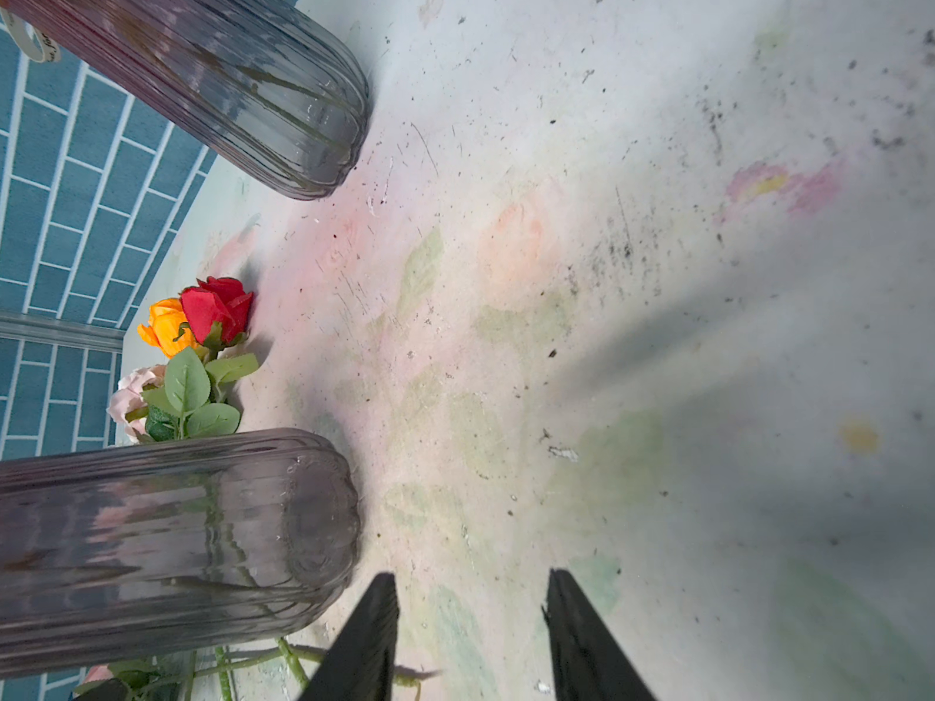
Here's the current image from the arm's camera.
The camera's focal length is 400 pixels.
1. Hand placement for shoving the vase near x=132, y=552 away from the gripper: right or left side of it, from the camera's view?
right
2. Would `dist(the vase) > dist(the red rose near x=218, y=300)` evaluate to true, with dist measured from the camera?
no
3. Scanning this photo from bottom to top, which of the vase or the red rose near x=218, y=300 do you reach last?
the red rose
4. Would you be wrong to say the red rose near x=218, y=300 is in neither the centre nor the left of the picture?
yes
